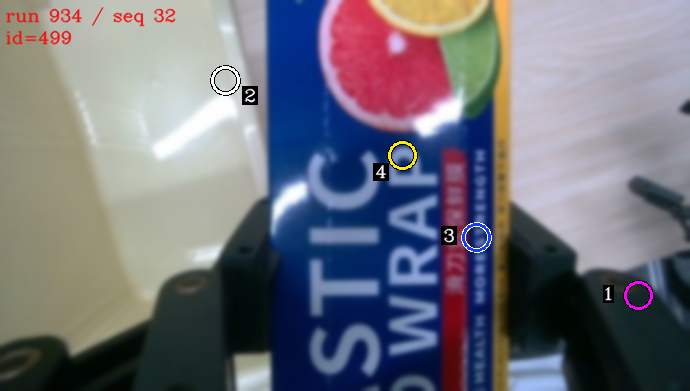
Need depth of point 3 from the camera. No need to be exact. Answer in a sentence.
It's 8 centimetres away.
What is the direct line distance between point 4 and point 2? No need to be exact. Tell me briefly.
About 28 centimetres.
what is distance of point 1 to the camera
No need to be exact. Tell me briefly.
6 centimetres.
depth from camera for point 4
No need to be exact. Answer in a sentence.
That's 8 centimetres.
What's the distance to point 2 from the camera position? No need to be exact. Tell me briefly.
Approximately 31 centimetres.
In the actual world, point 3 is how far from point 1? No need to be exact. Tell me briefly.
About 3 centimetres, straight-line.
